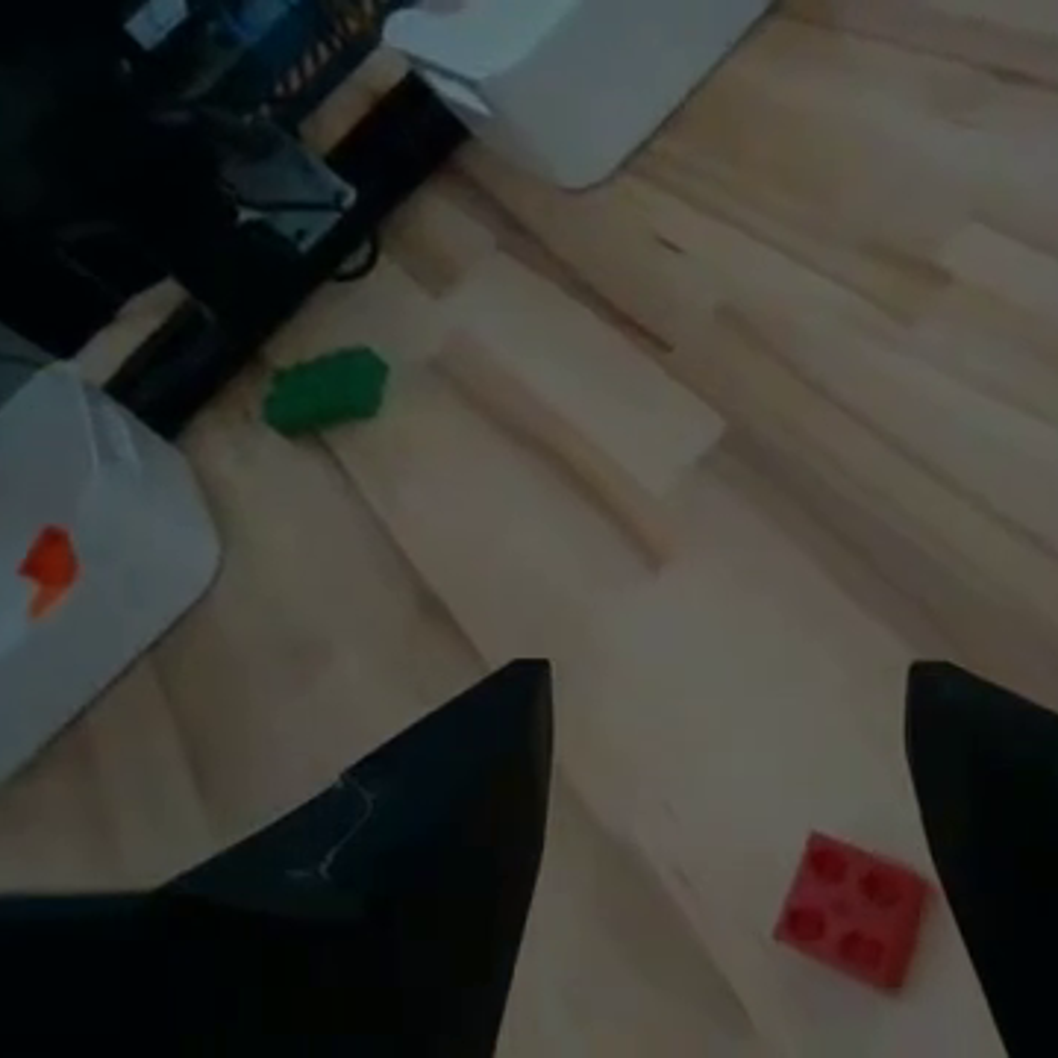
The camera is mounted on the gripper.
Q1. What gripper opening do I need for the small red brick?
A1. 3.5 cm.

